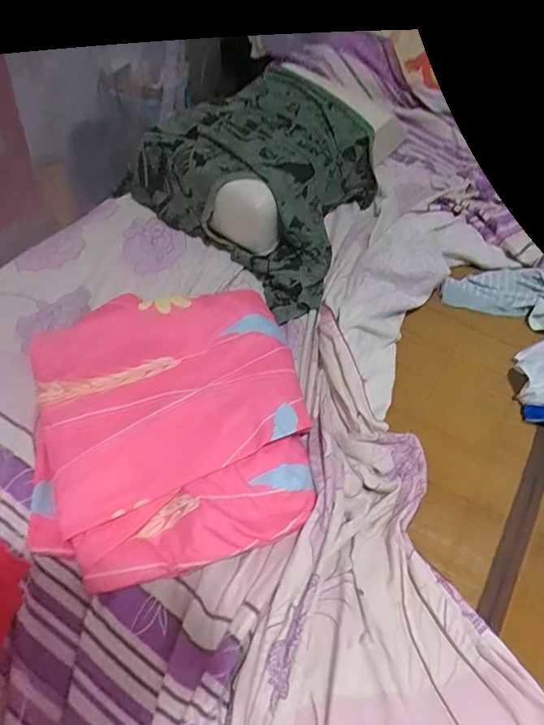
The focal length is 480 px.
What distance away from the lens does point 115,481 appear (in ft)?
1.95

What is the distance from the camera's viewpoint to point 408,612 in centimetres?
57.6

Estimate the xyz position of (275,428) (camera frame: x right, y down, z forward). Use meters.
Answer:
(0.005, 0.089, 0.647)

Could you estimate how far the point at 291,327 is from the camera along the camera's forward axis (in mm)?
835

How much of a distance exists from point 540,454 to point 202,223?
2.272ft

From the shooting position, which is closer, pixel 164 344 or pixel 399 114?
pixel 164 344

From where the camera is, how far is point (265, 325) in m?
0.77

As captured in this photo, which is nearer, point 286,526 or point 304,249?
point 286,526

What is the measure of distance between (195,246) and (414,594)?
700mm

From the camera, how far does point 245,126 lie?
0.96 metres

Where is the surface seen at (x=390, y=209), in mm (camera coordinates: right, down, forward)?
(253, -325, 1025)

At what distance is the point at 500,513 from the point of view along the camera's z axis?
655 mm

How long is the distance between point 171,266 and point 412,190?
588 millimetres

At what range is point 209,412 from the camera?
0.66 metres

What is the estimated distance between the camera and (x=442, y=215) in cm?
101.7

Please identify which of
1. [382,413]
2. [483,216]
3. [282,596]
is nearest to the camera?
[282,596]

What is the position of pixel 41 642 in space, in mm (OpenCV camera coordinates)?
(-244, 297, 510)

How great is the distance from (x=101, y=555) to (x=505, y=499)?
534 mm

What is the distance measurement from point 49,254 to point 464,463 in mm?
788

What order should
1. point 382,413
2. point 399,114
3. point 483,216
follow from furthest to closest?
point 399,114 > point 483,216 > point 382,413

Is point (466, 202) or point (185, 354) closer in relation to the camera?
point (185, 354)

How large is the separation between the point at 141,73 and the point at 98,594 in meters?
1.65

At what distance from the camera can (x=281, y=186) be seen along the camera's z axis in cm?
85.8
